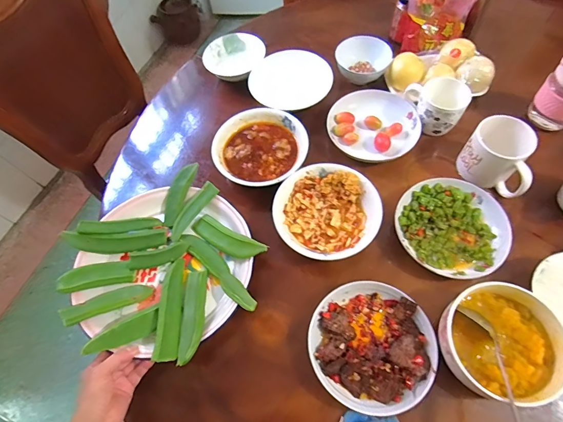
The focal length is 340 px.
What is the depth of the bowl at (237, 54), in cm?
79.5
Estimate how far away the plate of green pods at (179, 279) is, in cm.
57.0
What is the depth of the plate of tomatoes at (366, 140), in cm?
69.0
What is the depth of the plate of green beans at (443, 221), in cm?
57.9
